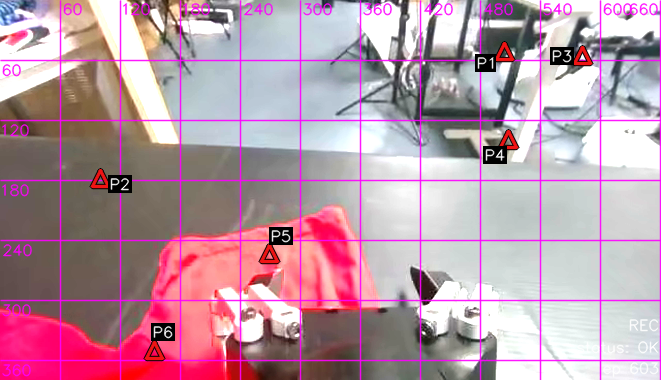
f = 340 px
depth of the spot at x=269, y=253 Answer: 26.5 centimeters
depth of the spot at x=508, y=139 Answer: 184.5 centimeters
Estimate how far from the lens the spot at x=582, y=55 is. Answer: 143.1 centimeters
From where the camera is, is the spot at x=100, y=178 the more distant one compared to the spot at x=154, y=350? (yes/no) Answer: Yes
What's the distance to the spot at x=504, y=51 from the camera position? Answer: 311.9 centimeters
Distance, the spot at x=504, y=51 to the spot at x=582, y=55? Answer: 191.9 centimeters
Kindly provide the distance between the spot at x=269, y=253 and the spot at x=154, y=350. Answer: 10.1 centimeters
